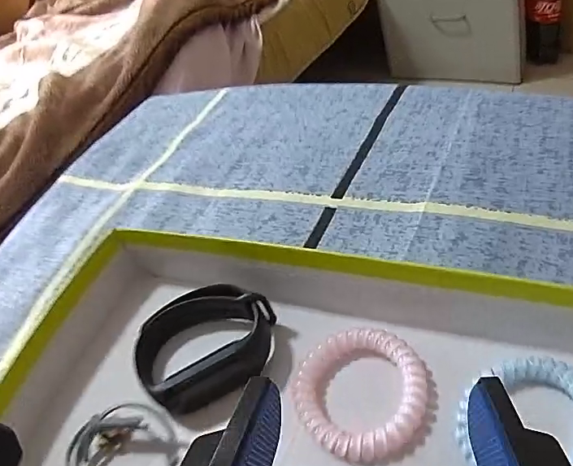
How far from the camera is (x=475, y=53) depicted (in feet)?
4.020

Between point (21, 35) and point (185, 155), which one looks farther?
point (21, 35)

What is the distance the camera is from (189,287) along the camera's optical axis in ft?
0.830

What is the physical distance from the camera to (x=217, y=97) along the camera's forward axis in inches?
16.36

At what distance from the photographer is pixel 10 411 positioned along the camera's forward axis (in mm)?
205

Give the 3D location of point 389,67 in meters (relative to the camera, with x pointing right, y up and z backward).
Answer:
(0.289, 0.489, -1.390)

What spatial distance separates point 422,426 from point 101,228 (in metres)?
0.246

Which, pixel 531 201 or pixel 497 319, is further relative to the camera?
pixel 531 201

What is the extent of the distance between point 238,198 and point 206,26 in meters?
0.622

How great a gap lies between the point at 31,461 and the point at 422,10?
131.5 cm

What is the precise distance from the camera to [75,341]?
9.44 inches

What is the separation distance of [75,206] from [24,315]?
4.07 inches

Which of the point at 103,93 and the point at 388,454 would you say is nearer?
the point at 388,454

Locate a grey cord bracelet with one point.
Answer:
(106,437)

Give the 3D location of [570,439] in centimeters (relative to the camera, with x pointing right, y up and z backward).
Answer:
(9.5, -7.1, -14.0)

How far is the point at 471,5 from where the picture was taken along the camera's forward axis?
1132 millimetres

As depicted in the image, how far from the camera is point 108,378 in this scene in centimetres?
22.7

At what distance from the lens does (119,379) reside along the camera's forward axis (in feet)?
0.736

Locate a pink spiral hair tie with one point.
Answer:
[310,396]

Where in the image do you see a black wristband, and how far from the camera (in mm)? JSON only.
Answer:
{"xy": [212, 372], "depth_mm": 189}
